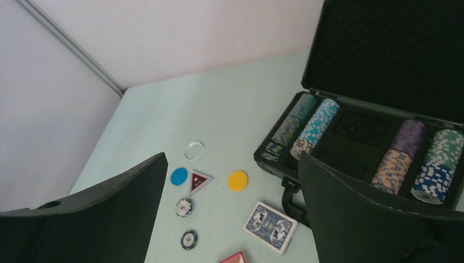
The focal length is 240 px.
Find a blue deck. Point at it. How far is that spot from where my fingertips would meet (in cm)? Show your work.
Where the fingertips would meet: at (231, 158), depth ≈ 14.9 cm
Blue deck: at (270, 227), depth ≈ 45.1 cm
Forward = object depth − fingertip depth = 45.1 − 14.9 = 30.2 cm
Right of the fingertips ≈ 7.2 cm
Down from the fingertips ≈ 16.6 cm
Distance = √(forward² + right² + down²) = √(30.2² + 7.2² + 16.6²) = 35.2 cm
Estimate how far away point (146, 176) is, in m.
0.12
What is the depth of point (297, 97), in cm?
56.0
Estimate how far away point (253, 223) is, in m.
0.47
